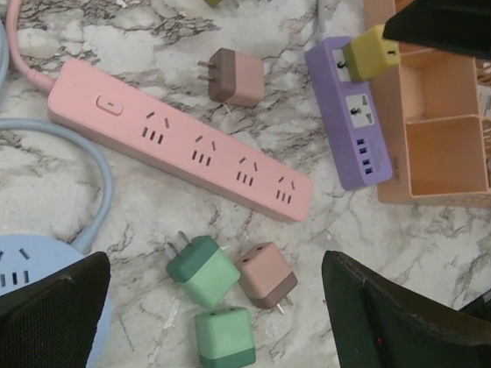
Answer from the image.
Which is nearer the gripper, the round blue socket hub located at <10, 260> or the yellow plug located at <371, 52>?
Answer:
the round blue socket hub
Quick one: fingertip distance to the purple power strip in centimeters? Roughly is fine.
Answer:
30 centimeters
Does the green plug located at <226, 343> lie closer than 10 centimeters to the tips of the claw?
Answer:
nope
